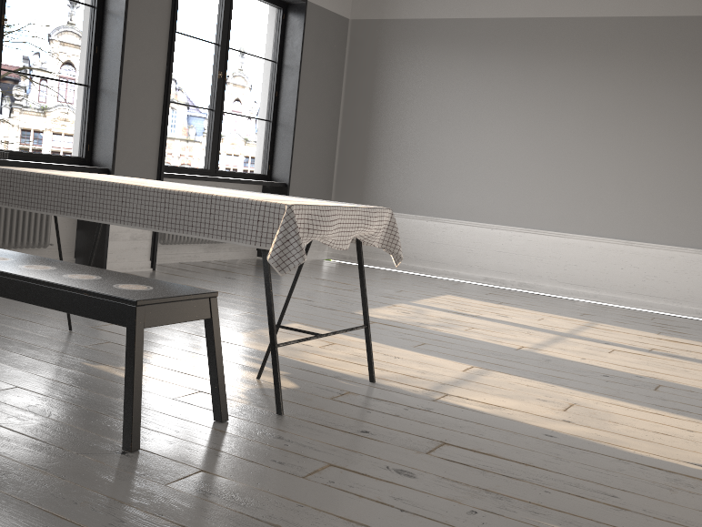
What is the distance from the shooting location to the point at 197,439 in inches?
106

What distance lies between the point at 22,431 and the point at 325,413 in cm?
107

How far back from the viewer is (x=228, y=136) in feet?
180

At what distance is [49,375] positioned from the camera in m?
3.26

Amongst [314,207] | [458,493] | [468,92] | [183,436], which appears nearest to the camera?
[458,493]

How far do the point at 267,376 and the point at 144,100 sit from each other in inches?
136

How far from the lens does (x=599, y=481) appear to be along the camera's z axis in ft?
8.62

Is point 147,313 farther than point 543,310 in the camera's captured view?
No

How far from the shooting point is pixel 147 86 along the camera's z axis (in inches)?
247

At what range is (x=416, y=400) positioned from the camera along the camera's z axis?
340 cm

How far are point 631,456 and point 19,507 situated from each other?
2.04 m

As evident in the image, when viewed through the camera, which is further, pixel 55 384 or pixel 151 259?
pixel 151 259

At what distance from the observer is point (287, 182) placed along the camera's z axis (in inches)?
316

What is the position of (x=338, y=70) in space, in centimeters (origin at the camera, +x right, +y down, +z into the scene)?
(-13, -208, 859)

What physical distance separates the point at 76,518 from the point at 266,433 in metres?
0.86

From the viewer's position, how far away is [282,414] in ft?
9.88

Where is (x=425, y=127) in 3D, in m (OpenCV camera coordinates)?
(0.77, -1.40, 8.24)

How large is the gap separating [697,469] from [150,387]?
2070 millimetres

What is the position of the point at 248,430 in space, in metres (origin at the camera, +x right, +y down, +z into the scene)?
(-0.35, 0.57, 2.82)

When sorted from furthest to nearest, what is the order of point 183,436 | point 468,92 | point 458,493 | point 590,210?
1. point 468,92
2. point 590,210
3. point 183,436
4. point 458,493

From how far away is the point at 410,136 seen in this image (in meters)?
8.33

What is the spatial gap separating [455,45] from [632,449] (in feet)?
19.0
